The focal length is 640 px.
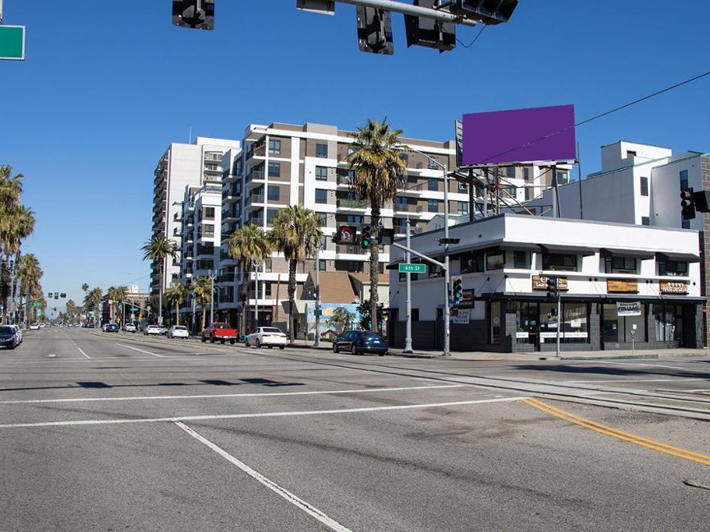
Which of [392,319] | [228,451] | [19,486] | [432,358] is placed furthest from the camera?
[392,319]

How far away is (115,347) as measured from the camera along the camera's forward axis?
153 feet

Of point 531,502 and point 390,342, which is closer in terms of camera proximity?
point 531,502

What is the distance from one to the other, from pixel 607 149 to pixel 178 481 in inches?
2561

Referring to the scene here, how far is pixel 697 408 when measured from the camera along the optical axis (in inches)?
517

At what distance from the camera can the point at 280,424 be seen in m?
11.3

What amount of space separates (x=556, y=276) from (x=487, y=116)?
14.0m

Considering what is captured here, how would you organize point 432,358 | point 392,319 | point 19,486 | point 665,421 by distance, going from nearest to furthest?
point 19,486, point 665,421, point 432,358, point 392,319

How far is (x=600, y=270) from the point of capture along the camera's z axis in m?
42.3

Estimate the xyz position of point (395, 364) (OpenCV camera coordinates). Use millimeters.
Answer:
(1752, 4275, 27506)

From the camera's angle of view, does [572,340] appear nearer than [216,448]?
No

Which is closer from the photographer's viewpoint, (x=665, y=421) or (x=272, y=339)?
(x=665, y=421)

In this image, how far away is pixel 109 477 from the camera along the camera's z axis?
7.47 metres

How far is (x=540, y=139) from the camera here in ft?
150

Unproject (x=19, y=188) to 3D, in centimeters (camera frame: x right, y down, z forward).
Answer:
(-3002, -696, 5711)

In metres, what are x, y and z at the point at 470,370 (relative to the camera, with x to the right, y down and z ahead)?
(4.36, 3.95, 24.07)

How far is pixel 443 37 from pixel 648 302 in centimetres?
3763

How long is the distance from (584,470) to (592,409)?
552cm

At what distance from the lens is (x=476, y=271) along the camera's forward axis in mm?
42050

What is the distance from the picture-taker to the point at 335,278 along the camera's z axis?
7320 cm

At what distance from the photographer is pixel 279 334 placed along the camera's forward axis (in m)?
49.0

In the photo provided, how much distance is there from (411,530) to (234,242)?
211ft

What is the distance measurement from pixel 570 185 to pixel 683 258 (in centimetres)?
1762
